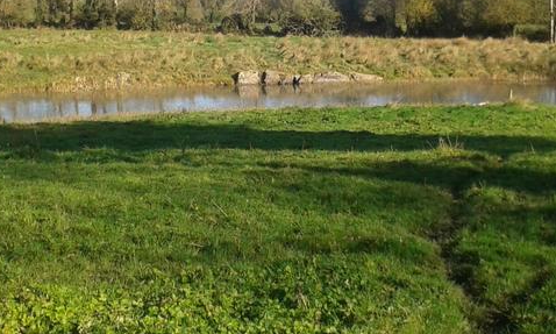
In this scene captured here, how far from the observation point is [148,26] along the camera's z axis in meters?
59.2

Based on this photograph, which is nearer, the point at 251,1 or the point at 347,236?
the point at 347,236

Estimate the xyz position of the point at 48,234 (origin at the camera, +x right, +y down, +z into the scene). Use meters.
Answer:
(-2.57, 0.76, 8.71)

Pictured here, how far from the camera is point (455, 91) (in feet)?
122

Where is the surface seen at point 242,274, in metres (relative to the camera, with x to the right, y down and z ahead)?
(-0.32, 0.99, 7.04)

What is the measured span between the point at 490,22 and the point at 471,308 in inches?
2271

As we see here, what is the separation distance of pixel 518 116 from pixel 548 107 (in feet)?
10.2

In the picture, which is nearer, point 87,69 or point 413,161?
point 413,161

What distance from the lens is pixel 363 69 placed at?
4592 centimetres

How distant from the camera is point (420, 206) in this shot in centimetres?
971

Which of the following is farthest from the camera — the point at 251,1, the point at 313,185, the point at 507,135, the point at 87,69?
the point at 251,1

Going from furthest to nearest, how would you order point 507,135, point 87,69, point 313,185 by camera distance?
point 87,69
point 507,135
point 313,185

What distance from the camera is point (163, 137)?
59.1 feet

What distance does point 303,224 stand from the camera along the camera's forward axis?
8887 millimetres

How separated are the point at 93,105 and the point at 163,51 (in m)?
12.7

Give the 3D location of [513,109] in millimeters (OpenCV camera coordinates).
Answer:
(7255, -1752, 22571)

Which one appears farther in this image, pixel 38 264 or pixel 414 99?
pixel 414 99

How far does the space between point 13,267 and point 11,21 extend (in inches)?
2056

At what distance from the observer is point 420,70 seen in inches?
1801

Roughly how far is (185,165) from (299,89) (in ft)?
89.0

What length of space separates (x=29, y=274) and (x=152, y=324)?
217 cm

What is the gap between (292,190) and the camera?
10699 millimetres

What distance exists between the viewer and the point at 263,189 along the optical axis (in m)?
10.8
